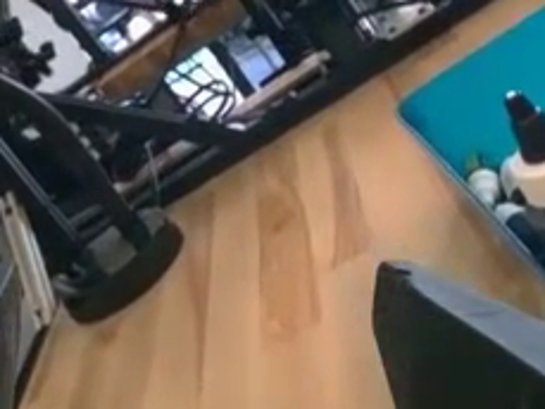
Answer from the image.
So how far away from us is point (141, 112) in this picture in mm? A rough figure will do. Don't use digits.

Seven hundred ninety-one millimetres

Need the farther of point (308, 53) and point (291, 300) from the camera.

Point (308, 53)

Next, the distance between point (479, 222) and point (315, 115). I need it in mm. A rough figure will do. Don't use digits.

Three hundred twenty-seven millimetres

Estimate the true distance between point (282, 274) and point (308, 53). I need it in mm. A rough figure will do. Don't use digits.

Three hundred five millimetres

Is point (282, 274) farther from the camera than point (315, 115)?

No

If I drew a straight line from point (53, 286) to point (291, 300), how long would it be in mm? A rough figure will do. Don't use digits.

Three hundred fifty-three millimetres

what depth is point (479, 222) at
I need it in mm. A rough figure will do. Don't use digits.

Four hundred fifty-six millimetres

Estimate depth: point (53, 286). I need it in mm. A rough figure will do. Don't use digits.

Seven hundred sixty-nine millimetres

